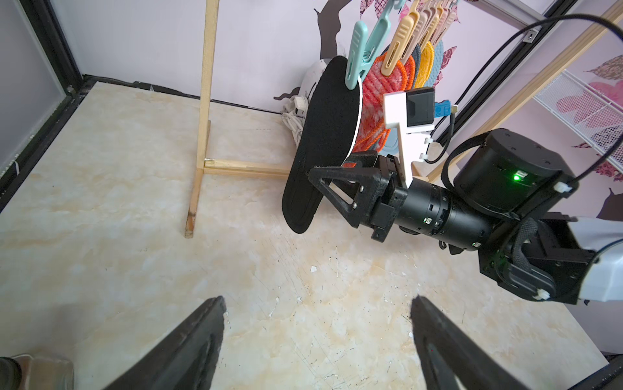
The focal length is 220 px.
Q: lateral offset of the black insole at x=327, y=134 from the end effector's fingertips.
right 17 mm

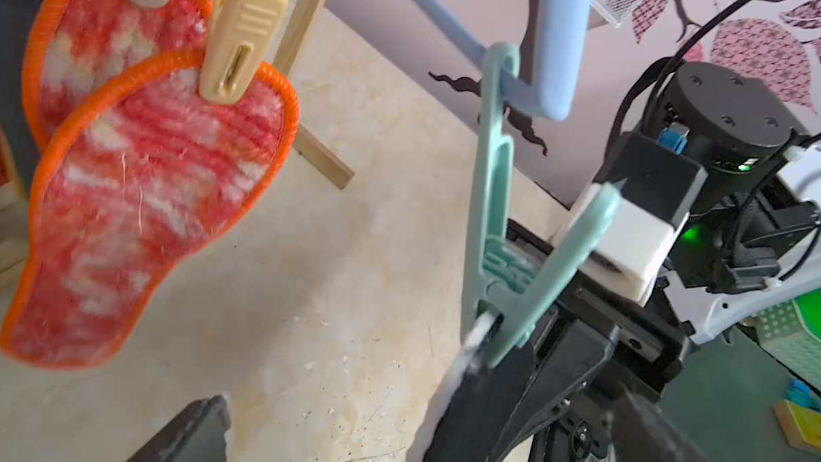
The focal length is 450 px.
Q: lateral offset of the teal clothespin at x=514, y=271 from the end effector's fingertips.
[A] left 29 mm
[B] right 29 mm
B

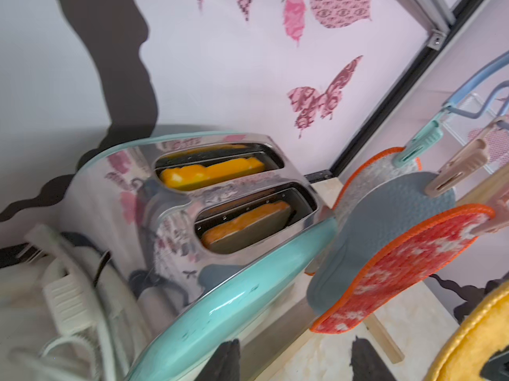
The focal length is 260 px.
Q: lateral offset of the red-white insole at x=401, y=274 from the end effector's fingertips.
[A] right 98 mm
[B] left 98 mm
A

